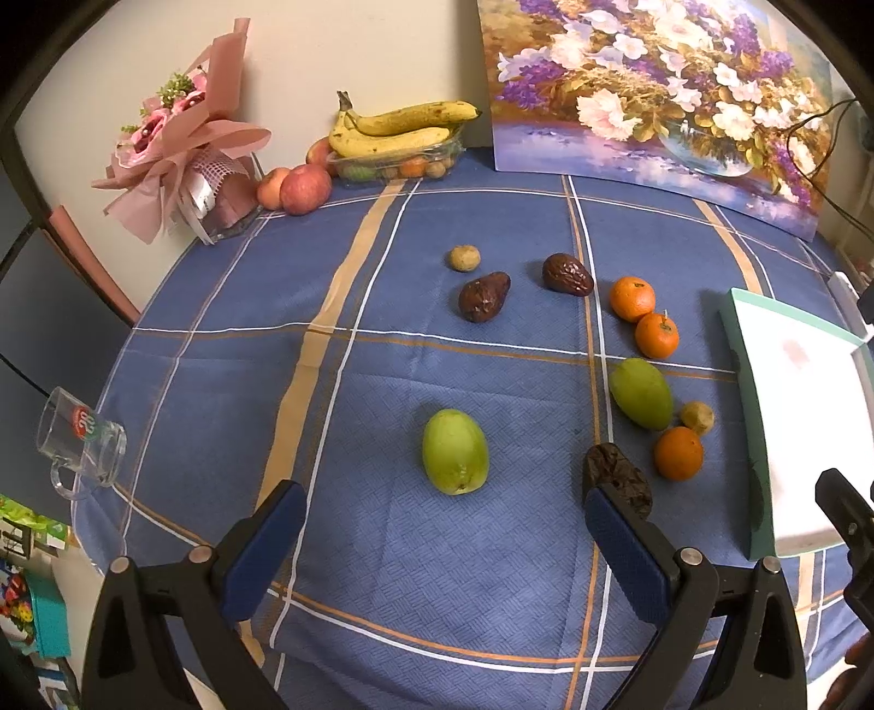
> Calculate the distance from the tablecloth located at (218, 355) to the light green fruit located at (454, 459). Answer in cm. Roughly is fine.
About 27 cm apart.
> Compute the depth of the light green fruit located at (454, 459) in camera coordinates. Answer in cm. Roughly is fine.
Its depth is about 18 cm.
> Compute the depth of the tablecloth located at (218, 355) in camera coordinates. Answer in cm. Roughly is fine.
29 cm or so.
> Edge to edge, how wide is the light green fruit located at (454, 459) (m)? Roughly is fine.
Around 0.04 m, I'd say.
